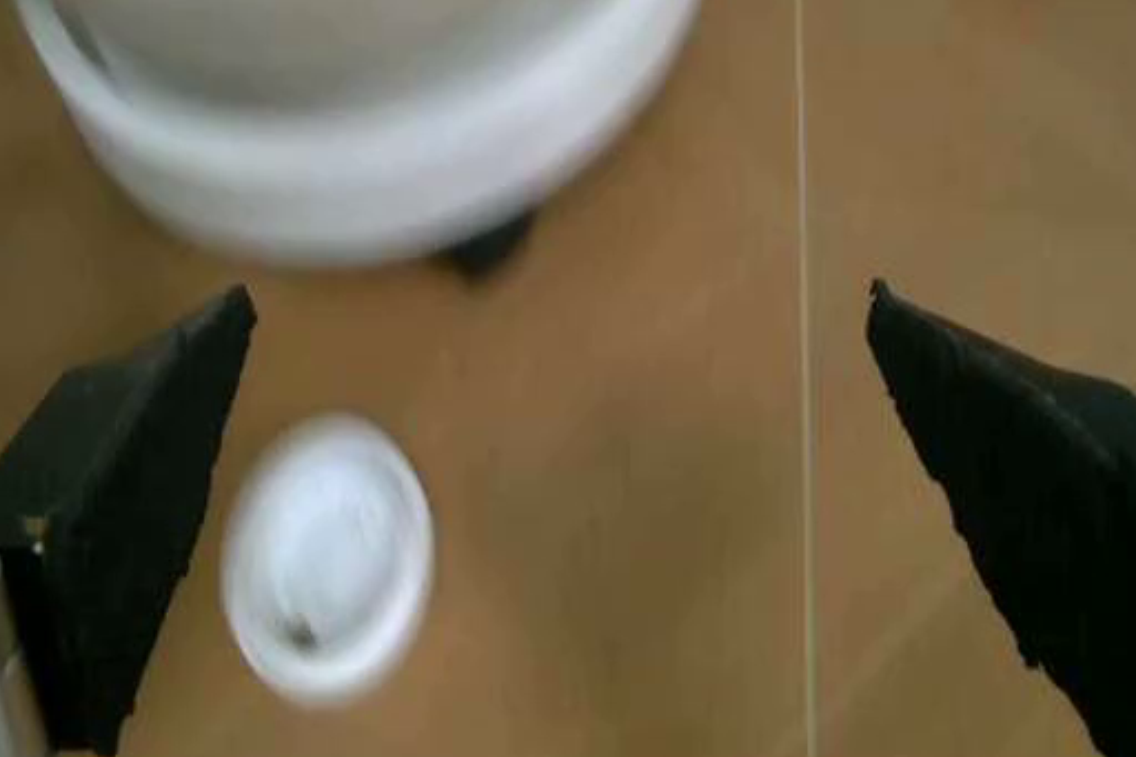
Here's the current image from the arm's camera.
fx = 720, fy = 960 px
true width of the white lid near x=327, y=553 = 9.9 cm
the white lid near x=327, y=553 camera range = 33.3 cm
